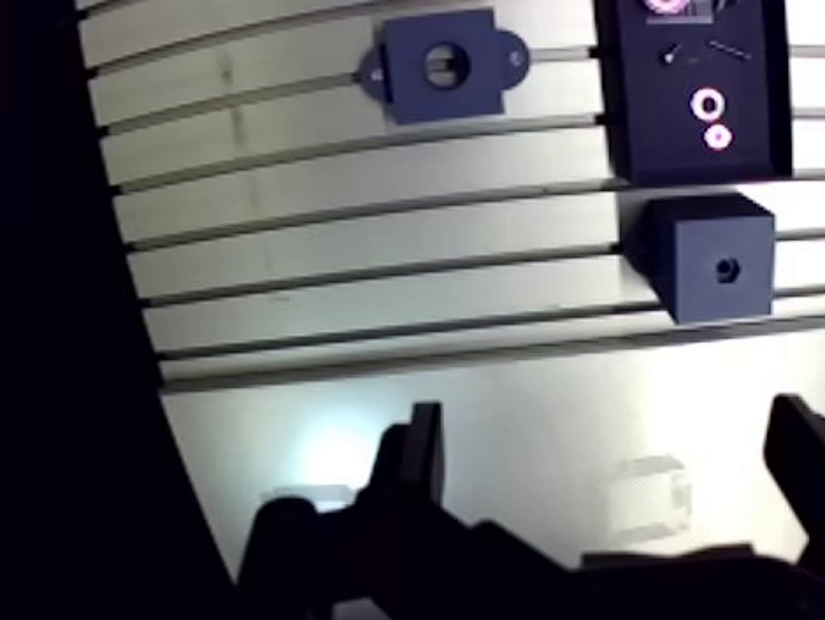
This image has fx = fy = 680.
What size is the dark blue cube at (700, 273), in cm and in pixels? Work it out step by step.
Actual span ≈ 8.9 cm
Endpoints: (697, 197), (703, 322)
Span in the image = sqrt((703 - 697)^2 + (322 - 197)^2) = 125 px
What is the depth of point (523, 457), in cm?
57.2
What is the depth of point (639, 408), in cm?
55.6
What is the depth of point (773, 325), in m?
0.534
